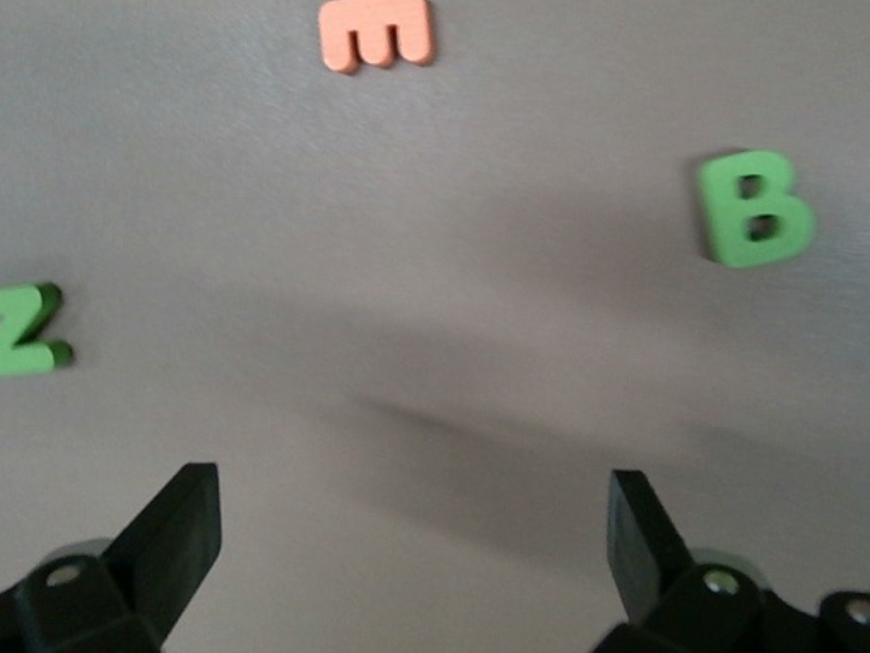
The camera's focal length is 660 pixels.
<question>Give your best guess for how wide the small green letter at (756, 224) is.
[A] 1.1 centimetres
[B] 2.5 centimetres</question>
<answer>[B] 2.5 centimetres</answer>
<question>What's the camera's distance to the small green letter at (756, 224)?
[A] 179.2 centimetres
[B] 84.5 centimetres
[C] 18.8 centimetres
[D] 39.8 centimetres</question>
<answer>[C] 18.8 centimetres</answer>
